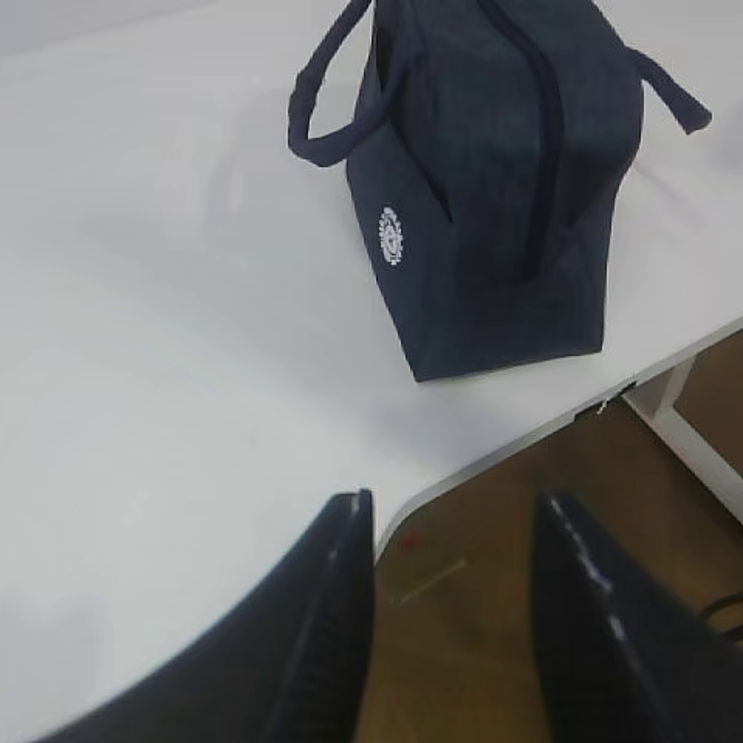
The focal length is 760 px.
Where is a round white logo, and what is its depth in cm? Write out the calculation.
Position in the image: (389, 228)
Edge pixels: (391, 208), (391, 263)
Size in pixels = 263 - 208 = 55 px
Actual size: about 3.3 cm
Depth = focal length * actual size / size in pixels = 760 * 3.3 / 55 = 45.6 cm
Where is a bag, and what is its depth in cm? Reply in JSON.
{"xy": [489, 146], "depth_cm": 33.8}
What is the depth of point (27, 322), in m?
0.476
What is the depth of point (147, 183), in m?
0.564
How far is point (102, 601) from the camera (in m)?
0.366
